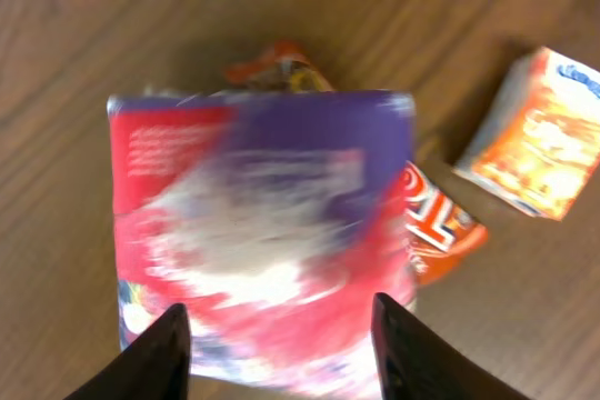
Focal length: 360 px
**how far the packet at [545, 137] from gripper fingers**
about 17.6 centimetres

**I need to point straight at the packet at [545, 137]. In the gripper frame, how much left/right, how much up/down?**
right: 13.8 centimetres, up: 2.4 centimetres

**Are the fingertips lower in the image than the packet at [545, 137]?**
yes

